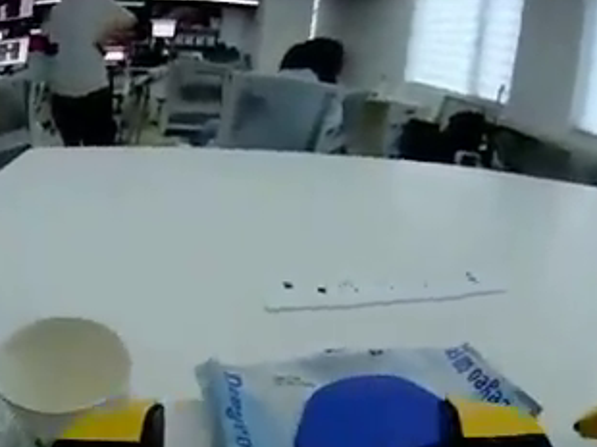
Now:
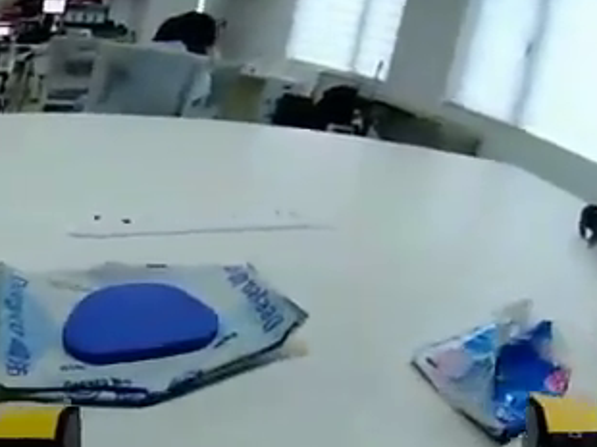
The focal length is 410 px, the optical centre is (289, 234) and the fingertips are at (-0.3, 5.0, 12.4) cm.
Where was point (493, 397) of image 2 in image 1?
out of view
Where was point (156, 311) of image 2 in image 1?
[394, 409]
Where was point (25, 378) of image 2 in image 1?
out of view
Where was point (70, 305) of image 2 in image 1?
[298, 407]
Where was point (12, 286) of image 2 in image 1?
[229, 388]
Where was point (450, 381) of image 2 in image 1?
out of view
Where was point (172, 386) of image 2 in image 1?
out of view
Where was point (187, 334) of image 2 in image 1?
[433, 435]
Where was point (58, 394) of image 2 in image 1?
out of view
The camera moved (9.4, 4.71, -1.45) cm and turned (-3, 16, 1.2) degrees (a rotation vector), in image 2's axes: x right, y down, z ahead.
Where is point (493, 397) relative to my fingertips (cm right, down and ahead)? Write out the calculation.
Match in image 1: out of view, so can't triangulate
Estimated depth: about 24.3 cm
Right of the camera: about 14.2 cm
Down from the camera: about 11.3 cm
From the fingertips = (right, down, depth) - fingertips = (14.2, 11.3, 24.3) - (-0.3, 5.0, 12.4) = (14.5, 6.3, 11.9) cm
Between the fingers? no
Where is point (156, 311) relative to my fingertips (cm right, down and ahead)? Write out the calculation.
Match in image 1: (394, 409)
Lens distortion: too large to triangulate
Estimated depth: about 27.5 cm
Right of the camera: about -9.4 cm
Down from the camera: about 5.4 cm
From the fingertips = (right, down, depth) - fingertips = (-9.4, 5.4, 27.5) - (-0.3, 5.0, 12.4) = (-9.1, 0.4, 15.1) cm
Between the fingers? no
